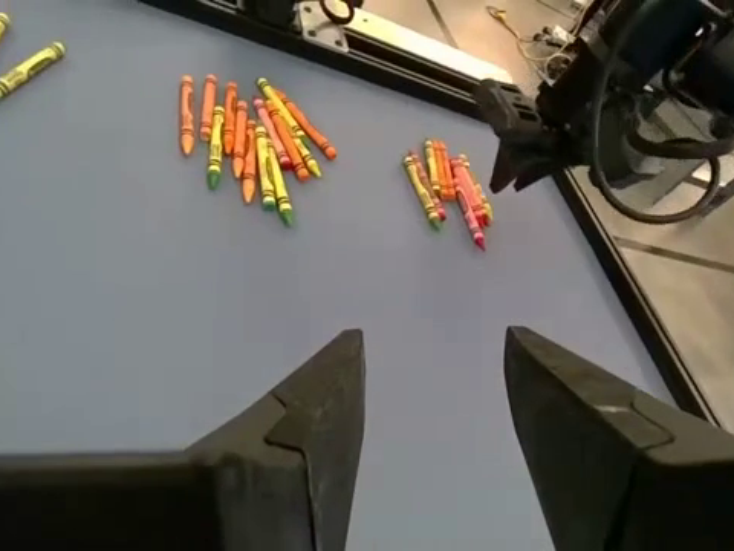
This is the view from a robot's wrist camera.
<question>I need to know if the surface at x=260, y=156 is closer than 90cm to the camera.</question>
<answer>yes</answer>
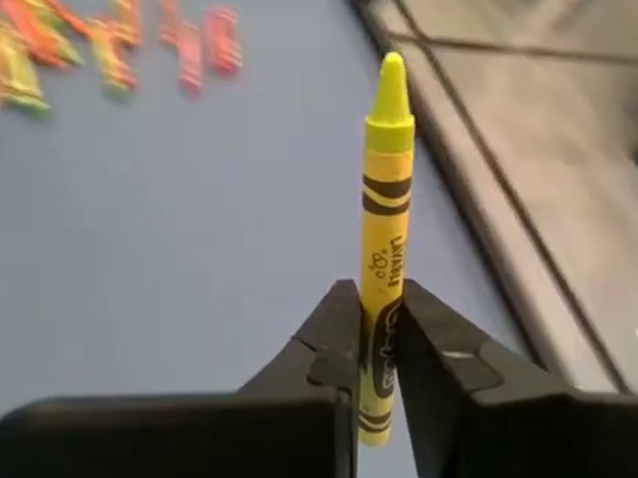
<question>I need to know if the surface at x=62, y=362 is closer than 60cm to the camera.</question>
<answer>yes</answer>
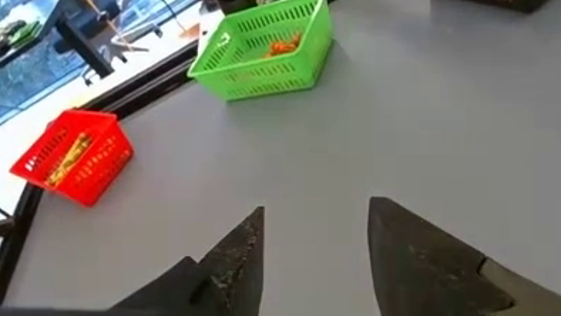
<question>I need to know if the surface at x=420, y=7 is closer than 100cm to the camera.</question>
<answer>yes</answer>
